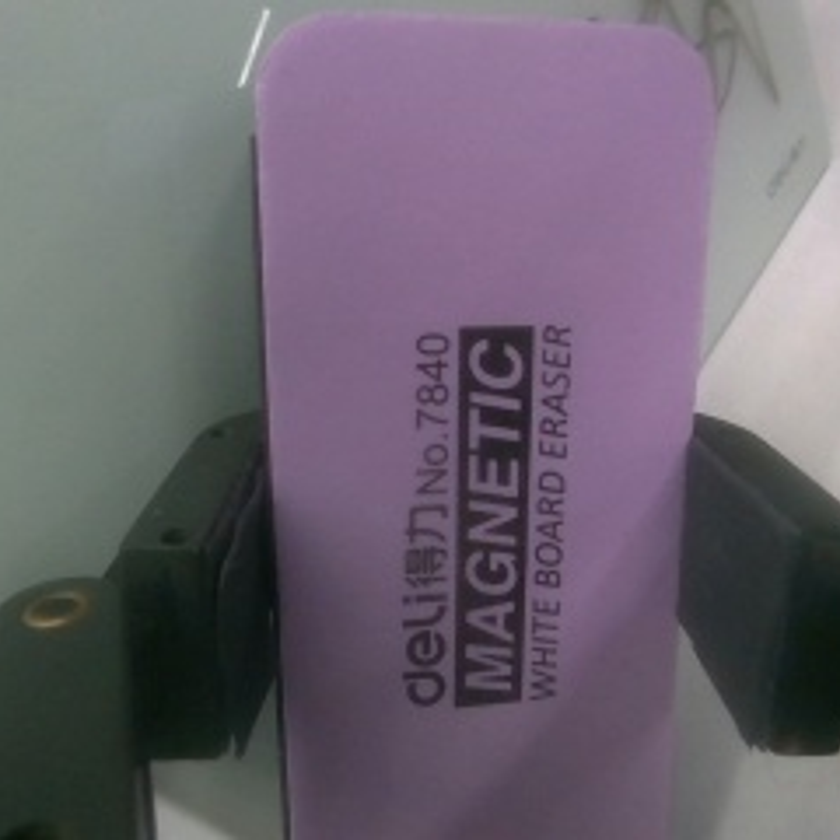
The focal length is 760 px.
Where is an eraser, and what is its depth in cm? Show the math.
Pixel: (484, 148)
Edges: (271, 427), (687, 427)
Span in pixels = 687 - 271 = 416 px
Real span: about 4.4 cm
Depth = focal length * real span / span in pixels = 760 * 4.4 / 416 = 8.0 cm
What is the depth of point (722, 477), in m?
0.075
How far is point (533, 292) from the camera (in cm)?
7.7
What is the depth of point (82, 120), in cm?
8.6
